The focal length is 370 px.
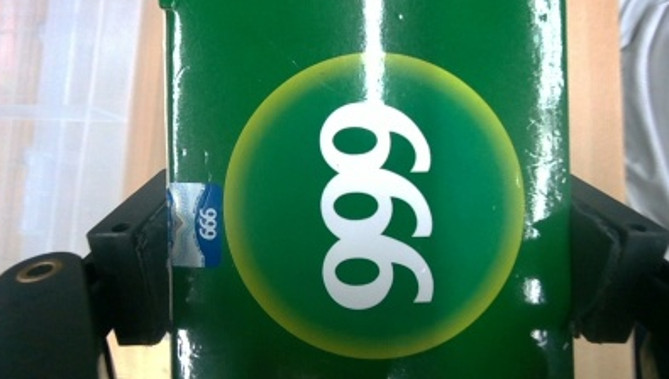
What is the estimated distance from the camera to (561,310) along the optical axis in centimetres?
7.7

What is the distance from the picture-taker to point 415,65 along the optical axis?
0.074m

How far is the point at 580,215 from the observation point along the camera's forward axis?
0.244ft

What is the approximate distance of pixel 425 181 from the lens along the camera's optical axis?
0.075m

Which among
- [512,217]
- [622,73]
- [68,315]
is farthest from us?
[622,73]

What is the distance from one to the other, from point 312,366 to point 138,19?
36.1cm

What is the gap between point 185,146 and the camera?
0.248 feet

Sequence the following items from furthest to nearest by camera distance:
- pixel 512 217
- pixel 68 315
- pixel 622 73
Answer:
pixel 622 73 > pixel 512 217 > pixel 68 315

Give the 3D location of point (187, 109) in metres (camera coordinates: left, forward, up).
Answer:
(0.030, 0.075, 0.017)

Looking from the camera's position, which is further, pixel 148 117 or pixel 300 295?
pixel 148 117

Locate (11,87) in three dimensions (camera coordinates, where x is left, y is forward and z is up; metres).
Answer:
(0.308, 0.347, 0.098)

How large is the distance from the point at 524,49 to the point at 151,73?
331 mm

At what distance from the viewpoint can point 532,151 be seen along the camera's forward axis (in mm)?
75

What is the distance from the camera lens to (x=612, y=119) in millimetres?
265

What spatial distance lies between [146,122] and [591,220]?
0.339 metres

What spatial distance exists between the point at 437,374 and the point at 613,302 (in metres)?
0.037

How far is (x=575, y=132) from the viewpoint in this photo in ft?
0.875

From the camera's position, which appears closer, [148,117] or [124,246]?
[124,246]

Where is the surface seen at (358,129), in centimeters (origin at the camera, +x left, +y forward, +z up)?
(-0.5, 7.5, 1.2)

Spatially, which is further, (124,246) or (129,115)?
(129,115)

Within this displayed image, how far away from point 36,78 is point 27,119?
0.128 ft

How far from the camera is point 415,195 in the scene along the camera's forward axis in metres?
0.075

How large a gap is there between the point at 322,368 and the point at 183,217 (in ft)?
0.140
